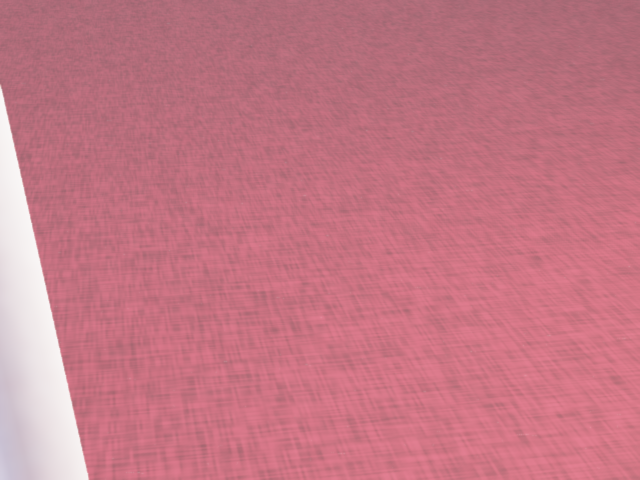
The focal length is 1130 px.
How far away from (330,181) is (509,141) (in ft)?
1.30

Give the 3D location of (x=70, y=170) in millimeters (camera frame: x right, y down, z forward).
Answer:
(-398, -111, 1800)

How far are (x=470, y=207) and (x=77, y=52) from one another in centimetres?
140.8

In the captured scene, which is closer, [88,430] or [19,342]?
[19,342]

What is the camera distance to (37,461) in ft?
1.54

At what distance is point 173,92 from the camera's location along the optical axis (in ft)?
7.62

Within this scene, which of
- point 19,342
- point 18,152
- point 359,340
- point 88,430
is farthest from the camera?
point 18,152

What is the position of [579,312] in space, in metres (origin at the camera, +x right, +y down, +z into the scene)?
(0.296, 0.083, 1.286)

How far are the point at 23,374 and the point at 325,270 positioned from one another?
0.95 m

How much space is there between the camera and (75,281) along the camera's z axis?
1.37 m

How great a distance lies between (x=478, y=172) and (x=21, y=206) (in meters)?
1.40

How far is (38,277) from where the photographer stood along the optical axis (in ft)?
1.54

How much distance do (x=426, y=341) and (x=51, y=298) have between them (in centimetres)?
44.3

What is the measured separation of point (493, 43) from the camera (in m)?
2.85

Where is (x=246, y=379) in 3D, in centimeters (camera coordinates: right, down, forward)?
(-7.3, 13.9, 112.8)

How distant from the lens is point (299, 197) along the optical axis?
1675 millimetres

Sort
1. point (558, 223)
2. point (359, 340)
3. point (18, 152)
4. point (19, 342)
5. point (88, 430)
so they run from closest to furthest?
1. point (19, 342)
2. point (88, 430)
3. point (359, 340)
4. point (558, 223)
5. point (18, 152)

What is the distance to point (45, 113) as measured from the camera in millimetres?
2150

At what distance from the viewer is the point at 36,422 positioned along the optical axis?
0.47 metres

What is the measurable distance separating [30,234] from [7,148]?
0.123ft

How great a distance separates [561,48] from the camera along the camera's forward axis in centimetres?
279.1
